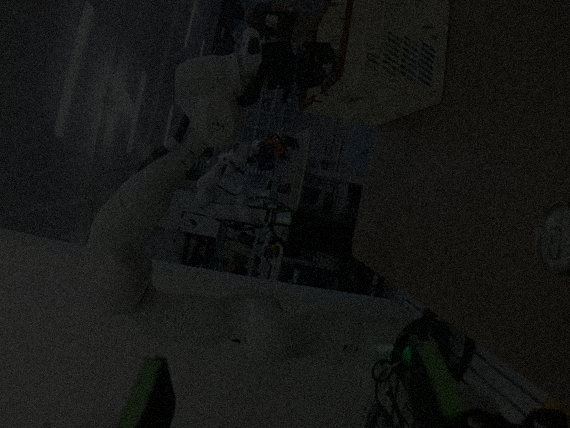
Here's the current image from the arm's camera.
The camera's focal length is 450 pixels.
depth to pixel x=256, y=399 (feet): 6.4
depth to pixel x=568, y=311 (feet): 1.2
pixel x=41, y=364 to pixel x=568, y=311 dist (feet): 6.9
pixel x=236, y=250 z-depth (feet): 12.0
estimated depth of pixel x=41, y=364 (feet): 6.0
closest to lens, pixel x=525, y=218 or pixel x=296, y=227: pixel x=525, y=218
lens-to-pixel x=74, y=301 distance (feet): 5.9
